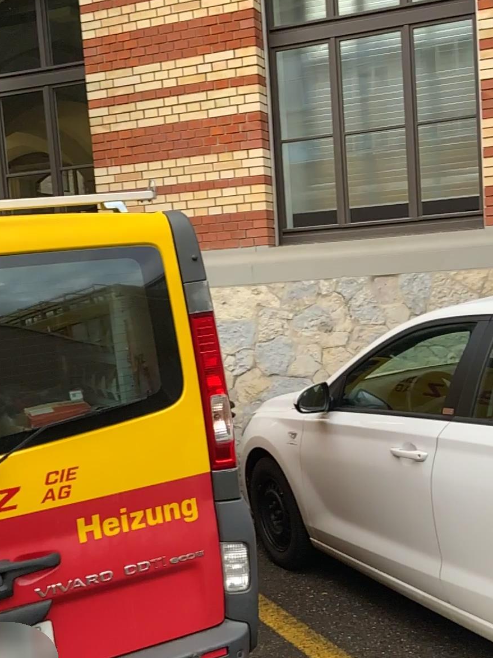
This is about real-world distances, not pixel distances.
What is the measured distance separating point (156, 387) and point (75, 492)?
428 millimetres

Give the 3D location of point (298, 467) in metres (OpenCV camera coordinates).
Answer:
(0.26, 0.68, 4.39)

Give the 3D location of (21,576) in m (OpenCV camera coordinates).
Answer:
(-0.71, 0.78, 2.80)

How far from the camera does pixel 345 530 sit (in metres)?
4.15

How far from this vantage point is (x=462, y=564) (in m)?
3.33

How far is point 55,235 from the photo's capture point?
114 inches

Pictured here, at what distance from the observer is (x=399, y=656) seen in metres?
3.58

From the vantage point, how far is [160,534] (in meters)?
2.99

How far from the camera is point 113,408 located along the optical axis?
2.91 meters

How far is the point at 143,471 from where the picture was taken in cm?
296

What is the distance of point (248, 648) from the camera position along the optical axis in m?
3.65

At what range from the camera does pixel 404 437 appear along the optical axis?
3.61 meters

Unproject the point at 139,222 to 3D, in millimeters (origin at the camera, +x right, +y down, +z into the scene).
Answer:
(-364, -357, 3044)
